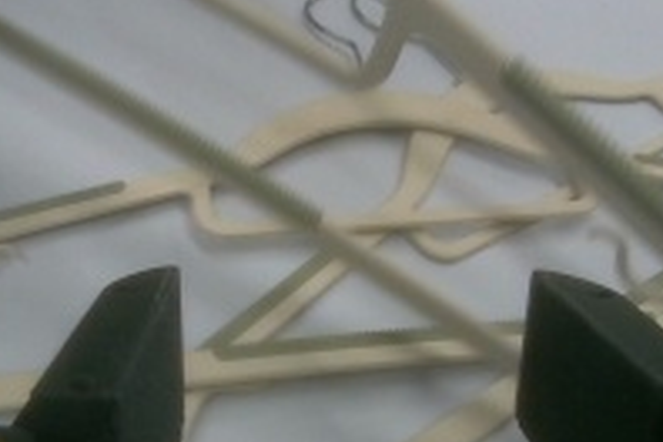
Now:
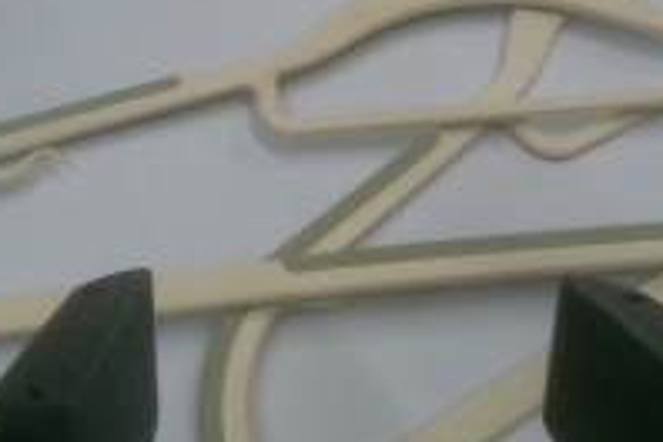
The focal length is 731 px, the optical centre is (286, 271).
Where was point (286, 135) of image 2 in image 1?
[217, 237]
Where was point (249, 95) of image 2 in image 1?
[186, 200]
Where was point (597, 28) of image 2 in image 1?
[481, 149]
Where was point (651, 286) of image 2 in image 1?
hidden
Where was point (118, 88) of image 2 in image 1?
[68, 190]
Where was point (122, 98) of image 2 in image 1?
[71, 199]
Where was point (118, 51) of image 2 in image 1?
[68, 156]
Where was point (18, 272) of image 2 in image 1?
out of view
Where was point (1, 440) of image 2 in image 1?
on the gripper
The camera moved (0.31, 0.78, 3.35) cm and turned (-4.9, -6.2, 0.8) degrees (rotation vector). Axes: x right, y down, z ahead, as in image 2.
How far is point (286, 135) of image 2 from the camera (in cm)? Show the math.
Match in image 1: (217, 237)
Lens distortion: small
Without the rotation = (217, 237) rotated by (4.9, 6.2, -0.8) degrees = (295, 175)
Parallax in y = 175 - 135 = 40 px
Pixels from centre = 175 - 271 = -96 px
Depth = (focal length · move down - pixels from centre · move ahead) / parallax = (731 · 0.78 - (-96) · 3.35) / 40 = (570.18 - (-321.6)) / 40 = 891.78 / 40 = 22.3 cm
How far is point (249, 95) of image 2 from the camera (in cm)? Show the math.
Match in image 1: (186, 200)
Lens distortion: small
Without the rotation = (186, 200) rotated by (4.9, 6.2, -0.8) degrees = (264, 138)
Parallax in y = 138 - 95 = 43 px
Pixels from centre = 138 - 271 = -133 px
Depth = (focal length · move down - pixels from centre · move ahead) / parallax = (731 · 0.78 - (-133) · 3.35) / 43 = (570.18 - (-445.55)) / 43 = 1015.73 / 43 = 23.6 cm
